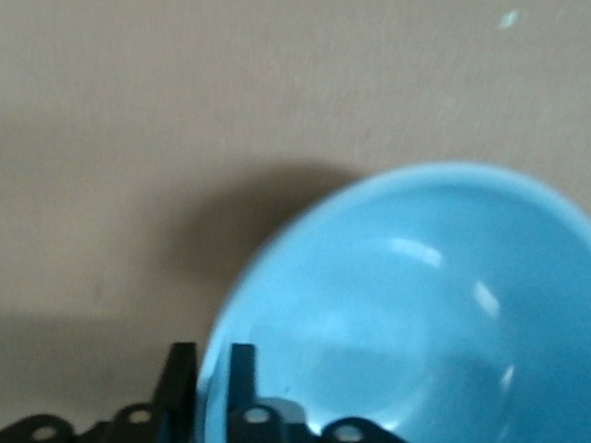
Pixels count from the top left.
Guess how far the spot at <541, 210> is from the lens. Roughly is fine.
Approximately 17 cm.
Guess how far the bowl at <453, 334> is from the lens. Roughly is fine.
Approximately 20 cm.
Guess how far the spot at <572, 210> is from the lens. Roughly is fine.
Approximately 17 cm.
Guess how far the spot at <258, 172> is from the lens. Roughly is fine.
Approximately 18 cm.
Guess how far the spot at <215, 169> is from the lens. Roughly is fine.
Approximately 18 cm.
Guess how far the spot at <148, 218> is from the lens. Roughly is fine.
Approximately 17 cm.
